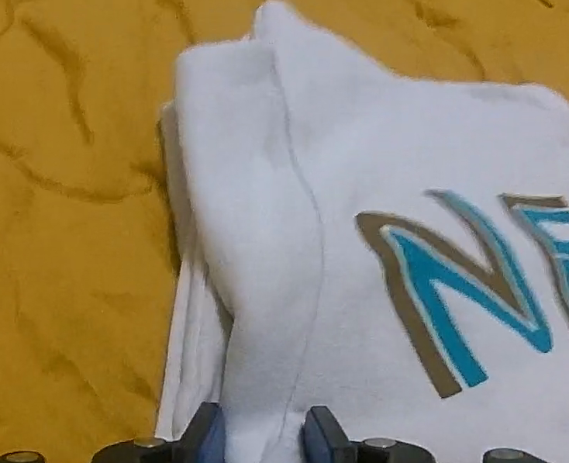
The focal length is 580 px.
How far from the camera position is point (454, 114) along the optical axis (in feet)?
0.904

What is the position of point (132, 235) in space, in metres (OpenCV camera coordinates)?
(-0.051, 0.001, 0.191)

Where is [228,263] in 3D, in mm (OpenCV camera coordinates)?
(-16, 9, 161)

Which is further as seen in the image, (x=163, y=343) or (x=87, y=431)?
(x=163, y=343)

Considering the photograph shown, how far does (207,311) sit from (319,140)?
0.317 ft

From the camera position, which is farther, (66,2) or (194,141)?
(66,2)

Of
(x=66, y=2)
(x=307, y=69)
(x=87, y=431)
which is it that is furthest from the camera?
(x=66, y=2)

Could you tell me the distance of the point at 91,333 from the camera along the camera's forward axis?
0.507 ft

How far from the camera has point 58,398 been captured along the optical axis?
0.443 feet

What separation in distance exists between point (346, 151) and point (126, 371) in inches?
5.06

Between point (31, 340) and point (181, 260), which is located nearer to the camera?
point (31, 340)

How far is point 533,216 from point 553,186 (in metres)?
0.032

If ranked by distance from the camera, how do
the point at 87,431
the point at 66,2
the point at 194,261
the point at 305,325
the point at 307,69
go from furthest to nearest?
1. the point at 66,2
2. the point at 307,69
3. the point at 194,261
4. the point at 305,325
5. the point at 87,431

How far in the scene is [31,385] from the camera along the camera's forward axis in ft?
0.441

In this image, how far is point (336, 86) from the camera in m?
0.253

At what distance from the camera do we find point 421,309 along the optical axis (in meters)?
0.189

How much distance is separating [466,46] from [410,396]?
0.391 meters

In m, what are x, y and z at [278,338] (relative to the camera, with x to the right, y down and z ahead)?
(-0.001, 0.028, 0.152)

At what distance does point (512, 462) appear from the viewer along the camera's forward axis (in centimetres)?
9.3

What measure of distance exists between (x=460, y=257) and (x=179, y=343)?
0.114m

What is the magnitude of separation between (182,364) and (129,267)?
0.136ft

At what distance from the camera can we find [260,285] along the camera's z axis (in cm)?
15.7

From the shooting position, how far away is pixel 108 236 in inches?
7.34
